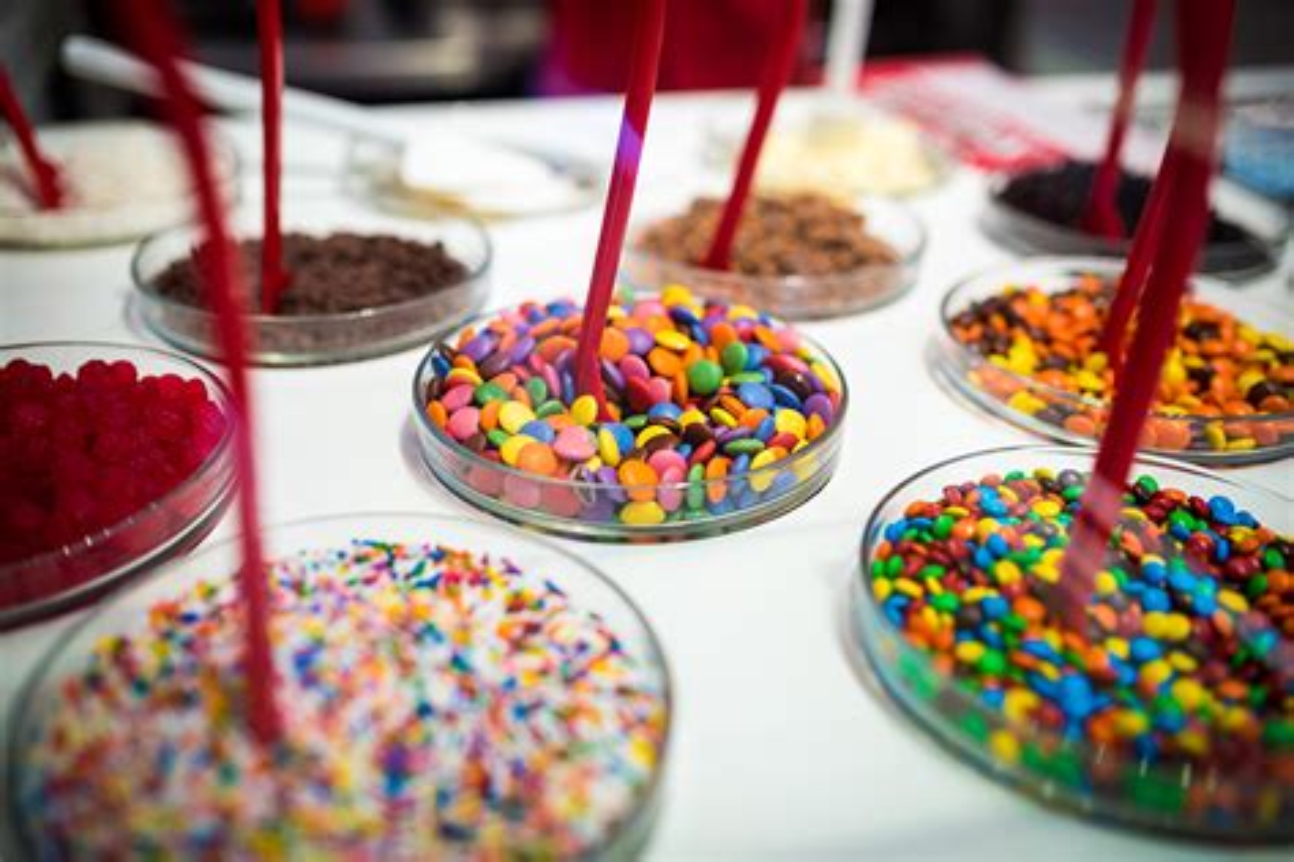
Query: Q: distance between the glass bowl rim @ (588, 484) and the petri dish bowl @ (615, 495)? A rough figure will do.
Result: Roughly 1 centimetre
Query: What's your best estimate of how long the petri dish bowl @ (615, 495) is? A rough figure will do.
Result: Roughly 14 centimetres
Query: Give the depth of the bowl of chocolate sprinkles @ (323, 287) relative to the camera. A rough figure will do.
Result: Roughly 67 centimetres
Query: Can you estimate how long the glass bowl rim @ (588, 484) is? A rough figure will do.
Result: Roughly 15 centimetres
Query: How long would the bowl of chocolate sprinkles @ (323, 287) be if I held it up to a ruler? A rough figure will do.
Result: Roughly 15 centimetres
